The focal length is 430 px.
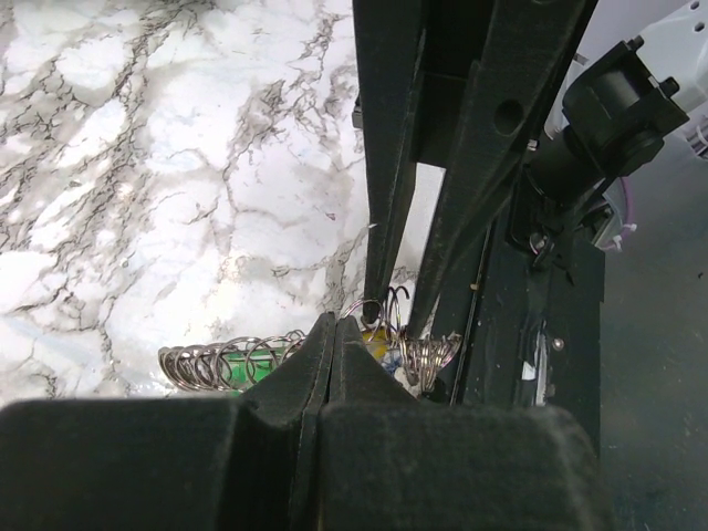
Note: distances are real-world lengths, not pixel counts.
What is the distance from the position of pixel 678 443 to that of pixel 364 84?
16.42 inches

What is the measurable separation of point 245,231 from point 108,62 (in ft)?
0.610

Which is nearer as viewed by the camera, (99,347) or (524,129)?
(524,129)

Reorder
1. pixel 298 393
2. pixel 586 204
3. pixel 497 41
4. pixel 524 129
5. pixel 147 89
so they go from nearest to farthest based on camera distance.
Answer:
pixel 298 393
pixel 497 41
pixel 524 129
pixel 147 89
pixel 586 204

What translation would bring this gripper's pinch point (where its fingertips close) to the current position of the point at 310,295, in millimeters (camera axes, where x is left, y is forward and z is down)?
(27, 166, -1)

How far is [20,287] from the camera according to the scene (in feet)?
0.829

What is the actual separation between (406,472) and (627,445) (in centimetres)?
40.7

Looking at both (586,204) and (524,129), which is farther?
(586,204)

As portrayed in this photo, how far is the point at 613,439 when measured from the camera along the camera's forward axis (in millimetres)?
347

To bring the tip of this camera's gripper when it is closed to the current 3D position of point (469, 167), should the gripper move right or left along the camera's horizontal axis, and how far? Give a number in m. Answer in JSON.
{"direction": "right", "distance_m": 0.040}

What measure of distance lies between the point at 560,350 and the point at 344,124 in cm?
28.1

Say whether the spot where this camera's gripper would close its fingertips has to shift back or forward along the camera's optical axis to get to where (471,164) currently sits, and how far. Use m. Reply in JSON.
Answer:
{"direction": "back", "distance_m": 0.019}

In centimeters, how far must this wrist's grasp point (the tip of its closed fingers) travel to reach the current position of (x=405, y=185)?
5.3

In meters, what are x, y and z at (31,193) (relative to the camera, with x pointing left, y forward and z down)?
(0.213, 0.280, -0.051)

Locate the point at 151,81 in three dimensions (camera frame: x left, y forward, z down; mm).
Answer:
(170, 354, -156)

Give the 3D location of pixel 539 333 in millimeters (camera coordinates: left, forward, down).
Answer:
(-157, 373, 54)

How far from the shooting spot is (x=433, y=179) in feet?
1.366

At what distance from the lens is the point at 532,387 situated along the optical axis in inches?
13.59

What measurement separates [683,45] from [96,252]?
43.9cm

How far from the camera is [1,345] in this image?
23.7cm

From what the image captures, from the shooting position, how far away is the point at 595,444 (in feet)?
1.109

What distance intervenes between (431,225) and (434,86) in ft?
0.148

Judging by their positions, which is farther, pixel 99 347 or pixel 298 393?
pixel 99 347

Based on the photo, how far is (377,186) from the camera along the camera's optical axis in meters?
0.141

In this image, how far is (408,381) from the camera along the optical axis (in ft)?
0.530

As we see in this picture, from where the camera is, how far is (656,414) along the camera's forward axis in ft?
1.231

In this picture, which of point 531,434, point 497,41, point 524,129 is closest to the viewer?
point 531,434
